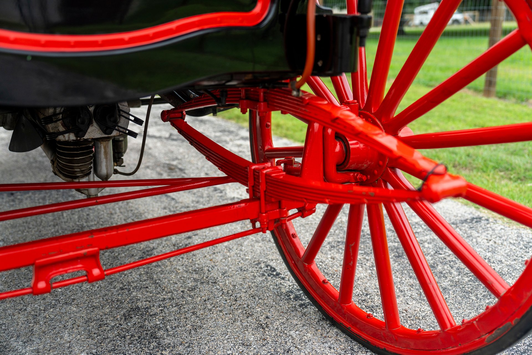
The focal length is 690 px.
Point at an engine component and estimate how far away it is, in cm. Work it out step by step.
Position in the image: (83, 122)
Opposite edges: (27, 118), (141, 121)
Span in pixels = √((141 - 27)² + (121 - 118)²) = 114 px
Physical span ≈ 33.3 cm
Depth = focal length × physical span / span in pixels = 690 × 33.3 / 114 = 201.6 cm
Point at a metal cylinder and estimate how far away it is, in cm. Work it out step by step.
Position in the image: (103, 158)
Opposite edges: (102, 139), (104, 180)
Span in pixels = √((104 - 102)² + (180 - 139)²) = 41 px
Physical span ≈ 13.0 cm
Depth = focal length × physical span / span in pixels = 690 × 13.0 / 41 = 218.8 cm
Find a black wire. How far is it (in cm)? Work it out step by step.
Position in the image: (142, 141)
Opposite edges: (128, 175), (154, 94)
Span in pixels = √((154 - 128)² + (175 - 94)²) = 85 px
Physical span ≈ 26.9 cm
Depth = focal length × physical span / span in pixels = 690 × 26.9 / 85 = 218.4 cm
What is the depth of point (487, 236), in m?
2.450
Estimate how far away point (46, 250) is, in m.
1.542
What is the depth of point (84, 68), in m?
1.399
